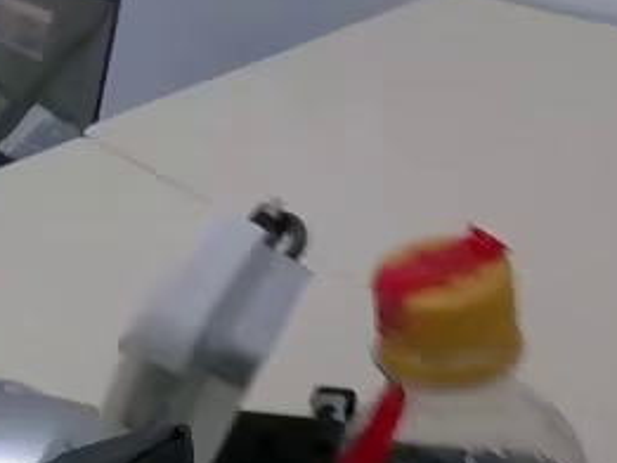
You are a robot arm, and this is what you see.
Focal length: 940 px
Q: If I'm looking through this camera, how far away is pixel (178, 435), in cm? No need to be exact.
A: 10 centimeters, roughly.
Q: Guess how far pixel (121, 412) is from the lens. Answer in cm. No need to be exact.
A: About 22 centimeters.
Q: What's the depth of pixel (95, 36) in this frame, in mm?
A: It's roughly 979 millimeters from the lens.
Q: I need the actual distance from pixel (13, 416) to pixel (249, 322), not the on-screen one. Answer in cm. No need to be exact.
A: About 8 centimeters apart.
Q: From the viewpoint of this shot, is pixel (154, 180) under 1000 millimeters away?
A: yes
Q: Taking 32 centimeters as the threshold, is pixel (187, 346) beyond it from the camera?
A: no
